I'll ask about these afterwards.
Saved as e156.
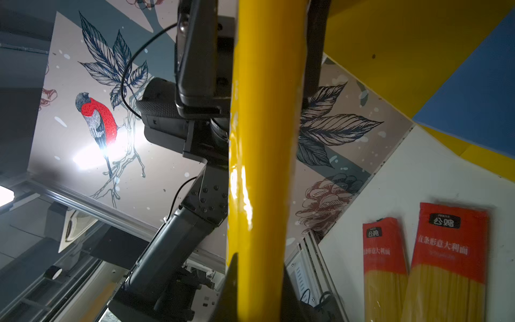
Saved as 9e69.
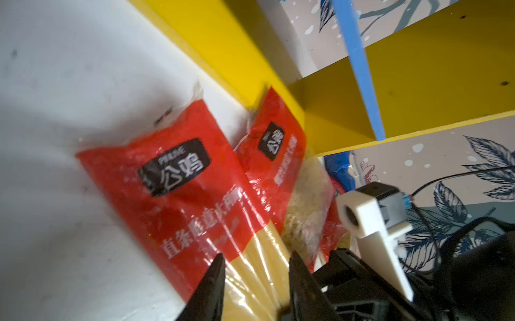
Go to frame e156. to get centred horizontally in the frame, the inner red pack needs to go left.
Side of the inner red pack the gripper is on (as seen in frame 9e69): right
